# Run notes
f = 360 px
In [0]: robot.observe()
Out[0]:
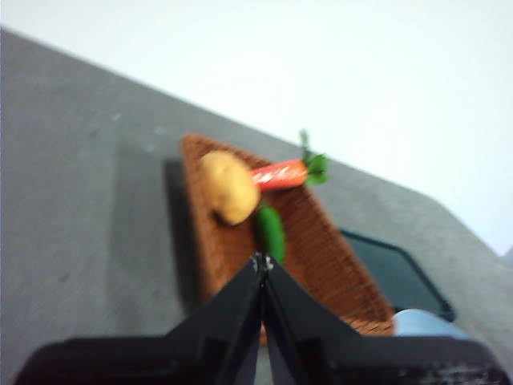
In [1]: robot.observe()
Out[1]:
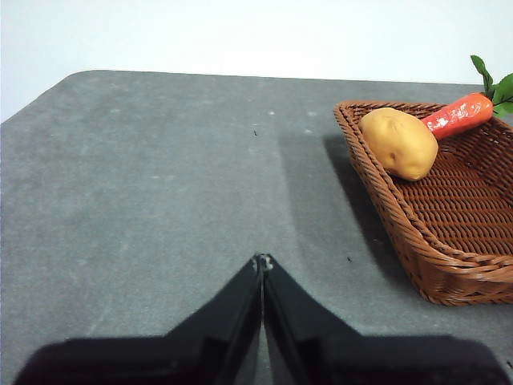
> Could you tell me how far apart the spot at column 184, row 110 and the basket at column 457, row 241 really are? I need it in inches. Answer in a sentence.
The segment joining the spot at column 184, row 110 and the basket at column 457, row 241 has a length of 16.1 in.
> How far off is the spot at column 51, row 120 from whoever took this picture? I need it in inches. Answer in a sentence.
In camera coordinates, the spot at column 51, row 120 has a depth of 19.4 in.
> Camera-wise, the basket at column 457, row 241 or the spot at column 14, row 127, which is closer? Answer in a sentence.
Of the spot at column 14, row 127 and the basket at column 457, row 241, the one nearer the lens is the basket at column 457, row 241.
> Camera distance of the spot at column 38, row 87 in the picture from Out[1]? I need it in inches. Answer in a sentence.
The range from the camera to the spot at column 38, row 87 in the picture from Out[1] is 28.1 in.
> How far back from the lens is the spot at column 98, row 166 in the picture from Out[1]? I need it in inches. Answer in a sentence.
The image puts the spot at column 98, row 166 in the picture from Out[1] at a depth of 15.8 in.
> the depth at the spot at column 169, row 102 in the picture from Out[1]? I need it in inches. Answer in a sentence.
The camera's distance to the spot at column 169, row 102 in the picture from Out[1] comes out to 22.9 in.
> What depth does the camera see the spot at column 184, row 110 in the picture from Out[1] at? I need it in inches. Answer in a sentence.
The depth of the spot at column 184, row 110 in the picture from Out[1] is 21.8 in.
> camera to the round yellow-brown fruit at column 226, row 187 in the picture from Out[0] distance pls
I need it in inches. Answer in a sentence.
The round yellow-brown fruit at column 226, row 187 in the picture from Out[0] has a depth from the camera of 16.0 in.
